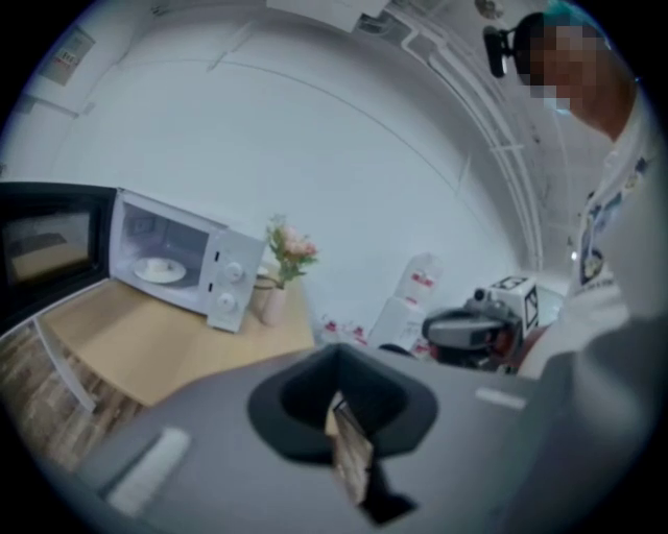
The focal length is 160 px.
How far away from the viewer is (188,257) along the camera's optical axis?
29.1cm

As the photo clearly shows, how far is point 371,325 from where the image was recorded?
4.771 ft

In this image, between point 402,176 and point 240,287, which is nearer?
point 240,287

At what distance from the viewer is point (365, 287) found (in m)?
1.346

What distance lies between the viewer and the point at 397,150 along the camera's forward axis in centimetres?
115.5

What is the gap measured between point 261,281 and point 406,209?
1.299m

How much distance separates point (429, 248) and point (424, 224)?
263 millimetres

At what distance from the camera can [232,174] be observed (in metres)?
0.858

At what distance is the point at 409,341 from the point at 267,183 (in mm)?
1727

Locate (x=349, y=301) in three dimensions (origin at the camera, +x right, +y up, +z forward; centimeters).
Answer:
(11.8, -30.9, 132.4)

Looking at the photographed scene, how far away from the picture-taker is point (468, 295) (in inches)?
77.65

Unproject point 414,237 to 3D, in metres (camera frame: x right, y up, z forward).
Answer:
(0.758, 0.274, 1.396)

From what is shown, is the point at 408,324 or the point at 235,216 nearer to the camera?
the point at 235,216

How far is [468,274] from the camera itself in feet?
6.077

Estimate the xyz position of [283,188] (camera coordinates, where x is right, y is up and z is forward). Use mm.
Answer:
(-356, 534, 986)

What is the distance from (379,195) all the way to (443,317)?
122.0 cm

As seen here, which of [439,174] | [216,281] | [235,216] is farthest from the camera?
[439,174]

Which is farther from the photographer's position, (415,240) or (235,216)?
(415,240)

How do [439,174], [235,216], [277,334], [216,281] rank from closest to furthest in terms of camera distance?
1. [216,281]
2. [277,334]
3. [235,216]
4. [439,174]

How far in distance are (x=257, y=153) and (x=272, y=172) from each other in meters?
0.179

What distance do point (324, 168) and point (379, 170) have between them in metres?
0.465

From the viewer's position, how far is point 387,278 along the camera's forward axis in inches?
55.11

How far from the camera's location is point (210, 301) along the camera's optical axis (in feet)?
0.977
